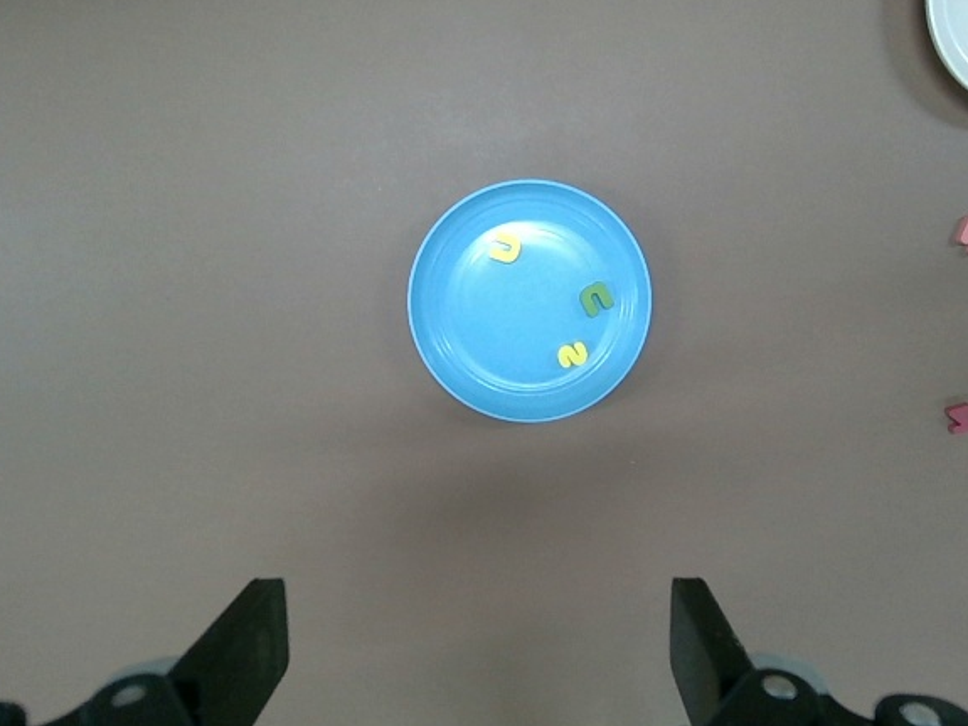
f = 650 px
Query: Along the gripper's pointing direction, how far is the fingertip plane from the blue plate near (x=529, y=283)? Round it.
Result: 39 centimetres.
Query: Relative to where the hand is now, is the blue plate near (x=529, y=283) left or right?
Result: Right.
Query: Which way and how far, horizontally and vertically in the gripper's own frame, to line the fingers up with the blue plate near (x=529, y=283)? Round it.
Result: Right: 2 centimetres, up: 8 centimetres.
